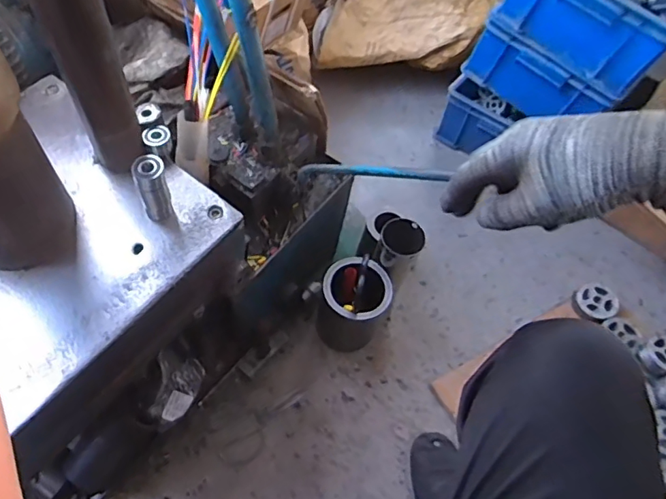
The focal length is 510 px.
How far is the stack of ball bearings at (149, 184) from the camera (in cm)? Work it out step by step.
Endpoints: (144, 154), (158, 222)
Actual size ≈ 8.2 cm
Apparent size = sqrt((158 - 144)^2 + (222 - 154)^2) = 69 px
Depth = focal length * actual size / apparent size = 510 * 8.2 / 69 = 60.6 cm
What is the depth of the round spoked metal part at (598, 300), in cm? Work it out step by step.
Endpoints: (571, 303), (619, 303)
Actual size ≈ 9.7 cm
Apparent size = 619 - 571 = 48 px
Depth = focal length * actual size / apparent size = 510 * 9.7 / 48 = 103.1 cm
